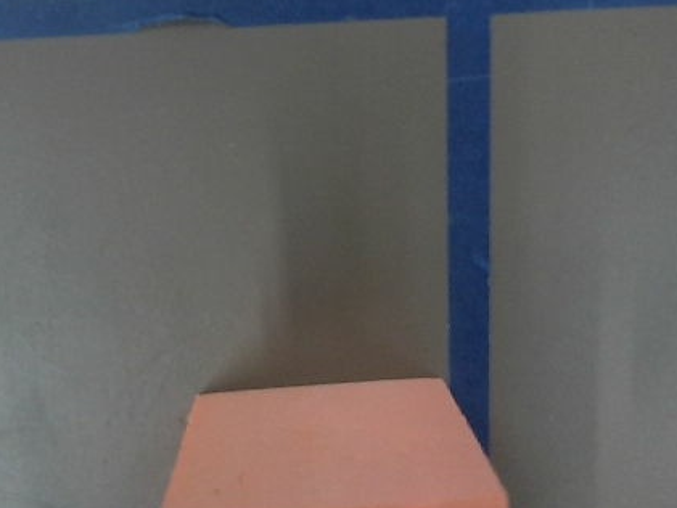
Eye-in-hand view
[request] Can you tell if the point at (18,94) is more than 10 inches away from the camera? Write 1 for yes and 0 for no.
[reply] 0
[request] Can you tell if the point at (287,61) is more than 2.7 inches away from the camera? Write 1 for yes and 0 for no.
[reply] 1
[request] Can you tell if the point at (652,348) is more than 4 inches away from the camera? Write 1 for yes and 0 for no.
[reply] 1
